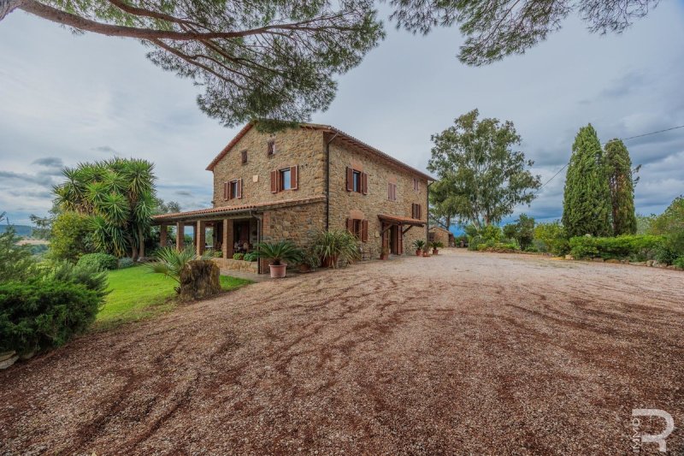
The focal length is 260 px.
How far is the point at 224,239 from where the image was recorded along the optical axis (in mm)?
10617

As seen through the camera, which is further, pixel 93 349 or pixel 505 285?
pixel 505 285

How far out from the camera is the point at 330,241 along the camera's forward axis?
965 cm

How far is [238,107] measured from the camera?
5859 mm

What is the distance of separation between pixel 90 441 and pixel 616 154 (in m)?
22.3

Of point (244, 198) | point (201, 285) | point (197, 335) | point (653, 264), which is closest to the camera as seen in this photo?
point (197, 335)

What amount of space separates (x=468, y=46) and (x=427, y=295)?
15.7 feet

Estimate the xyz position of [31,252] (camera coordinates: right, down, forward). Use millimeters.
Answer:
(-4623, 369, 3814)

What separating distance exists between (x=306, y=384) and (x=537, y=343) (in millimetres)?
2658

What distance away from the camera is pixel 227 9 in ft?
15.2

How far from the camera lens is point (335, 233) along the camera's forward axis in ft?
32.9

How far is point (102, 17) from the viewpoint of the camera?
484cm

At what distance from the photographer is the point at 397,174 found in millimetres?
15742

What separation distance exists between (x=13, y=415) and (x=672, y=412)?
4.91m

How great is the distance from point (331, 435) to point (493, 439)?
104cm

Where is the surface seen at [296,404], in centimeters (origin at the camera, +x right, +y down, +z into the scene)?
(-36, 139, 203)

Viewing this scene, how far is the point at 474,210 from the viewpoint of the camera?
24312 millimetres

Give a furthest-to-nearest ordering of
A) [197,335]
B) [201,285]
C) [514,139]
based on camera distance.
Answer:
[514,139], [201,285], [197,335]

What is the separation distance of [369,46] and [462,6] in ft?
5.55

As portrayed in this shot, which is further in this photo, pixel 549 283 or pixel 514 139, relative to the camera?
pixel 514 139

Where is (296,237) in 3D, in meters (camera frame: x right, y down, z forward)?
(-1.72, 0.35, 9.66)

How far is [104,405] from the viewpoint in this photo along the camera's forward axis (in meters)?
2.11

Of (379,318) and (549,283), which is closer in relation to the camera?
(379,318)
